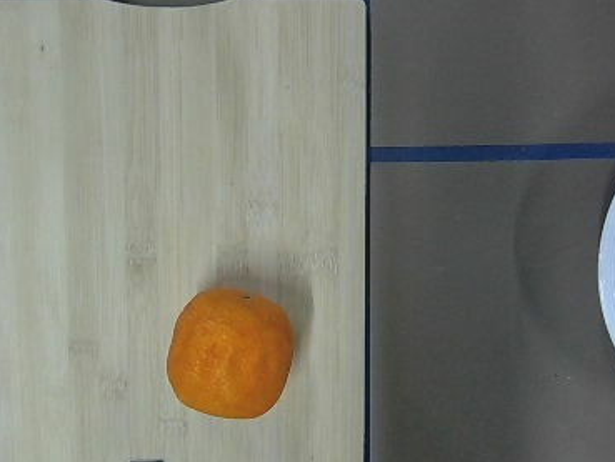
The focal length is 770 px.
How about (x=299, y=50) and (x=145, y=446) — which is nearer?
(x=299, y=50)

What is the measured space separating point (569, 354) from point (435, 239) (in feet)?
0.38

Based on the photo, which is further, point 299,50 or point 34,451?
point 34,451

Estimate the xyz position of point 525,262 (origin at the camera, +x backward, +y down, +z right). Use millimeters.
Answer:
(-494, 20, 140)

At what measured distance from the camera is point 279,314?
458 mm

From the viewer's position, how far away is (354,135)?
1.572 feet

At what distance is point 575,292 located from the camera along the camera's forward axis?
0.50m

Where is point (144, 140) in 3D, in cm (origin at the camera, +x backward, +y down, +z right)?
(-48.1, -5.6, -10.1)

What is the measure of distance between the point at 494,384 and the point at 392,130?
17.8 cm

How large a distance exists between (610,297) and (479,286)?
8.0cm

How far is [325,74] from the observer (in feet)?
1.56

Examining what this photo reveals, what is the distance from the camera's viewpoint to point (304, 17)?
18.55 inches

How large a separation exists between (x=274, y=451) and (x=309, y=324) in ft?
0.28

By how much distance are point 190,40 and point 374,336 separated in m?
0.22

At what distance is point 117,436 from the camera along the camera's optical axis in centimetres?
50.3

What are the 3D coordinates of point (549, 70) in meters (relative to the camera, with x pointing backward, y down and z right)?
(-0.478, -0.100, 0.150)

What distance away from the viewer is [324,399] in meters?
0.50

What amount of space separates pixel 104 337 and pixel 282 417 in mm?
125

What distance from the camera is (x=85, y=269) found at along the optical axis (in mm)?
492

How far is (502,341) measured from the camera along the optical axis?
19.69 inches
